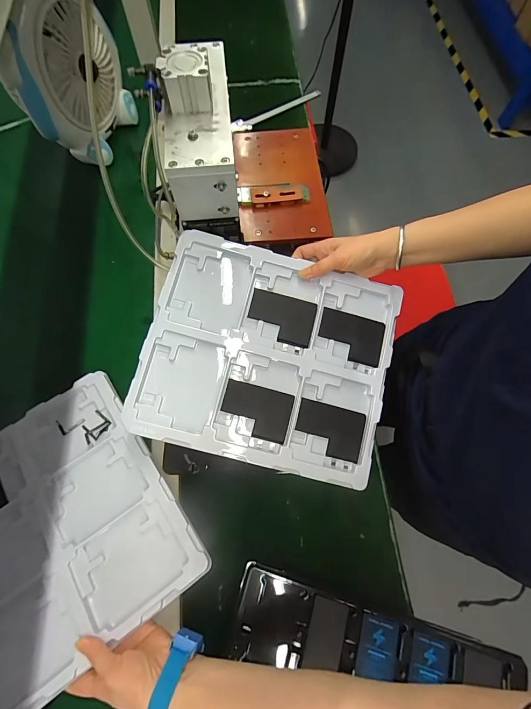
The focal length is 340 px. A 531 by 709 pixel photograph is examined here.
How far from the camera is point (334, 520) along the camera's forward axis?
485 millimetres

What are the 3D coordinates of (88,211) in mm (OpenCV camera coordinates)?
(-358, -289, 690)

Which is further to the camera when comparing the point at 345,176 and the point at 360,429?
the point at 345,176

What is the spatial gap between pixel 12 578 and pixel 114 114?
83.5 centimetres

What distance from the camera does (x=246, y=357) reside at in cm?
44.7

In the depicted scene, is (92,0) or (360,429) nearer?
(360,429)

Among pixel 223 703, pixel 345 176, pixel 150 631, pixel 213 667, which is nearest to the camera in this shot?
pixel 223 703

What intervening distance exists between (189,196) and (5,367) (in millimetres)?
443

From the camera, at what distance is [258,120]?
0.75 metres

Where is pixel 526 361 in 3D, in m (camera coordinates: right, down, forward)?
(0.161, 0.004, 0.210)

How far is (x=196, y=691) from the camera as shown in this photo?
0.31 meters

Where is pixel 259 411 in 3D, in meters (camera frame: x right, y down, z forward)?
(-0.007, 0.073, 0.442)

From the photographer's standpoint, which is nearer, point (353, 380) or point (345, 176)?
point (353, 380)

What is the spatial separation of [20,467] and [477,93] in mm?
2586

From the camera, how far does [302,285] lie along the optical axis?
1.558 feet

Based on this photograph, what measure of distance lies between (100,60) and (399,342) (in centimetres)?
79.0

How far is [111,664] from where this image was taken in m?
0.34

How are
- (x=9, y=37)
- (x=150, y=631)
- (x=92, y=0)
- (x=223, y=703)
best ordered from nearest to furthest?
1. (x=223, y=703)
2. (x=150, y=631)
3. (x=9, y=37)
4. (x=92, y=0)

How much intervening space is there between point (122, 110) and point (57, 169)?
0.19 meters

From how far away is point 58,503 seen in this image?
0.44 meters

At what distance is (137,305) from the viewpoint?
0.61 m

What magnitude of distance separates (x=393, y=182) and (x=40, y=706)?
7.584 ft

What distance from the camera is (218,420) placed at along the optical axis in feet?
1.42
